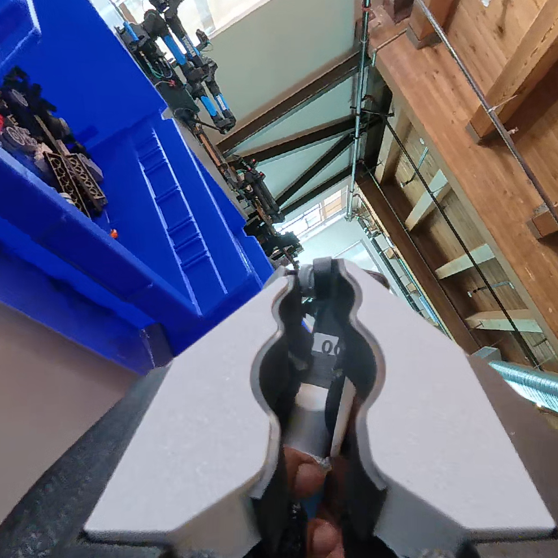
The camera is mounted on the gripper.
Is pixel [126, 237] nearer to the camera than pixel [55, 271], or the other way round? Reply in plain English.
=> Pixel [55, 271], it seems.
Is pixel [28, 467] less than 16 cm out from the lens?
=> No.
For this image, determine the depth of pixel [296, 504]. Report lengths in centimetres. Reply in plain English.
=> 19.3 cm or so.
Measure pixel [126, 237] to pixel [296, 504], straight line. Report lengths in centimetres. Reply in plain English.
=> About 32.0 cm, straight-line.
